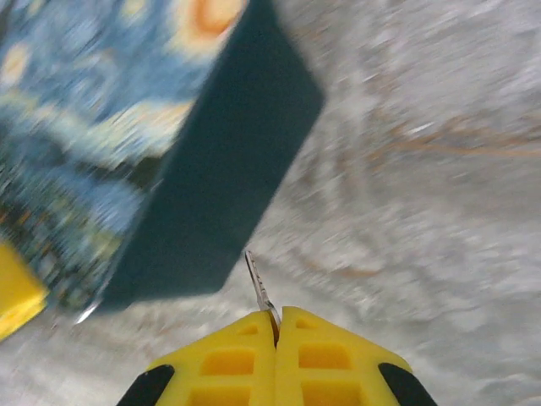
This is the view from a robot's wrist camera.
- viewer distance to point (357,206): 15 cm.
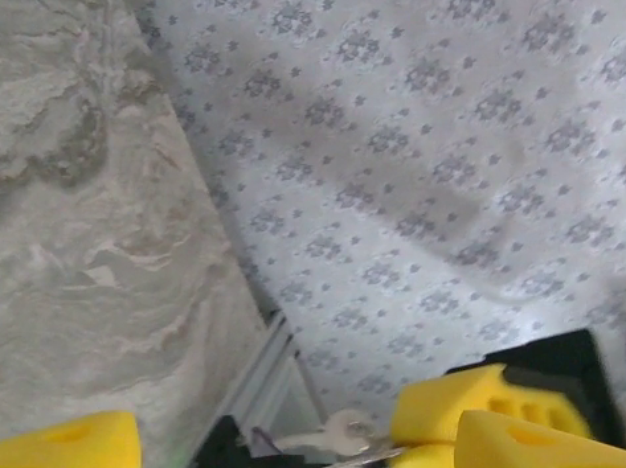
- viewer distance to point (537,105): 59 cm.
